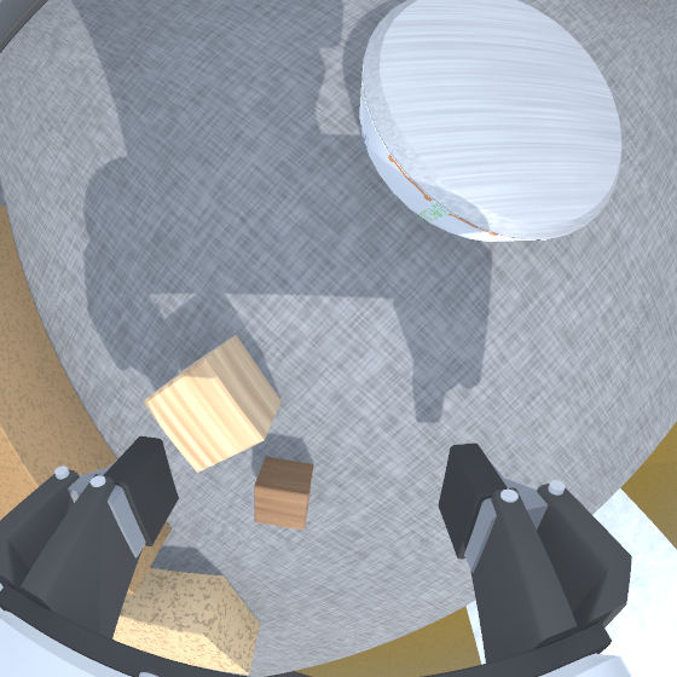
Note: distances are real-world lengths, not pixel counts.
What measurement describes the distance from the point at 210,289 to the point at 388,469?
10.0 centimetres

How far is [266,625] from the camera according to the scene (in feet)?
0.560

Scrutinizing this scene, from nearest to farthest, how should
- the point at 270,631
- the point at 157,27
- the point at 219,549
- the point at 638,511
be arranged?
the point at 157,27, the point at 219,549, the point at 270,631, the point at 638,511

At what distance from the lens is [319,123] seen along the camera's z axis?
0.098 metres

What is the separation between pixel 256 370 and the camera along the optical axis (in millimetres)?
117

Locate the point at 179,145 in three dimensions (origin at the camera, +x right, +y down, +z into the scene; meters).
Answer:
(-0.059, -0.072, 0.100)

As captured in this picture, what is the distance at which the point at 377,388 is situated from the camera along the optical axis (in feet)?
0.398

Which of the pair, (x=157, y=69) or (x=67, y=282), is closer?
(x=157, y=69)

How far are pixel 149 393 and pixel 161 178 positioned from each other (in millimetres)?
88

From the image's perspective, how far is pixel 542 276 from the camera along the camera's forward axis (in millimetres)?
109

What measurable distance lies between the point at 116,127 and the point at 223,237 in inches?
2.92

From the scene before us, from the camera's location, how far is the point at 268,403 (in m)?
0.112

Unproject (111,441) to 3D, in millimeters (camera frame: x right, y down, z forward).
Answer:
(-113, 51, 134)

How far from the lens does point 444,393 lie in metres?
0.121

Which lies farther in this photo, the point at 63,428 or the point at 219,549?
the point at 219,549

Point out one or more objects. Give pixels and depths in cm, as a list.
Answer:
- block [215,405]: 9.2 cm
- cube [283,492]: 11.1 cm
- can [489,120]: 6.5 cm
- box [190,620]: 12.0 cm

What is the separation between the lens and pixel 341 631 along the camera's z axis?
6.67 inches

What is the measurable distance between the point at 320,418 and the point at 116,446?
0.106 meters
